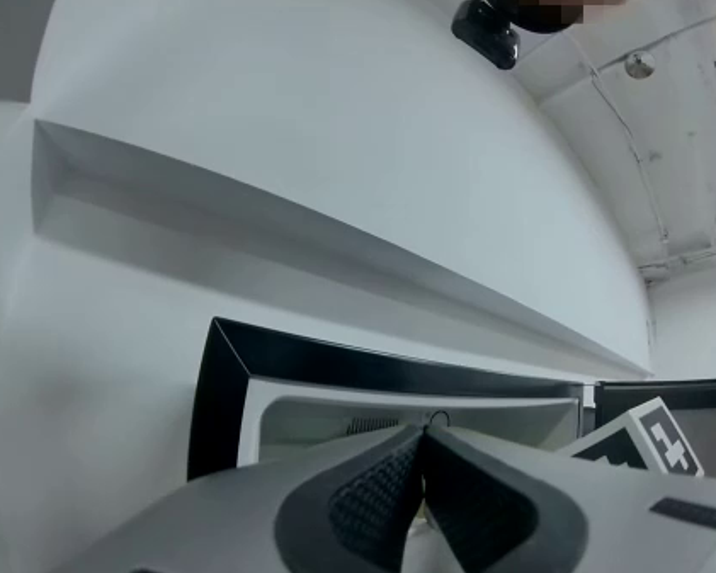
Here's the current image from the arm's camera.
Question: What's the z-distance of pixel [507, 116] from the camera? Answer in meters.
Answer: Maybe 0.860 meters.

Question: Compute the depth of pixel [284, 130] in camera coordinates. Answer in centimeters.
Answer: Somewhere near 44.0 centimeters.

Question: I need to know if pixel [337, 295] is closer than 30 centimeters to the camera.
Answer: no

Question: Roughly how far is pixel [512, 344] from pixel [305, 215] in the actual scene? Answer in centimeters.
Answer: Best guess: 85.5 centimeters.

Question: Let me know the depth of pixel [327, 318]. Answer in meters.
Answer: Depth: 0.577 meters.

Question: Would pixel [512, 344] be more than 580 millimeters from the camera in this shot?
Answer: yes

